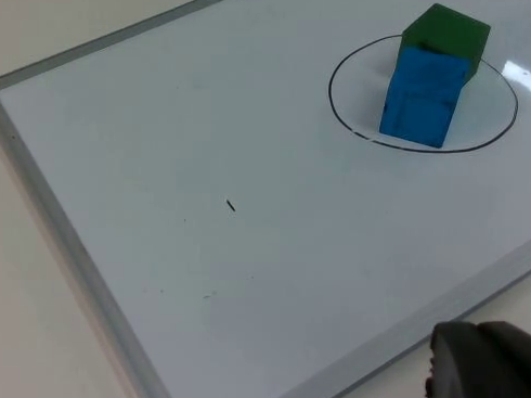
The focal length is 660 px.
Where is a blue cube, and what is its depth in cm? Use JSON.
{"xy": [428, 80], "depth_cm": 48.5}
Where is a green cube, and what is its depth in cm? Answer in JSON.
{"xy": [444, 31], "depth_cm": 51.8}
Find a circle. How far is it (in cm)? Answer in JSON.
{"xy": [486, 113], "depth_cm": 53.3}
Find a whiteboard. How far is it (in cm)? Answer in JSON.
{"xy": [264, 252], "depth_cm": 45.8}
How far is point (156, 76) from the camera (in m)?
0.586
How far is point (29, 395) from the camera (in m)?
0.400
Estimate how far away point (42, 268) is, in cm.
46.0
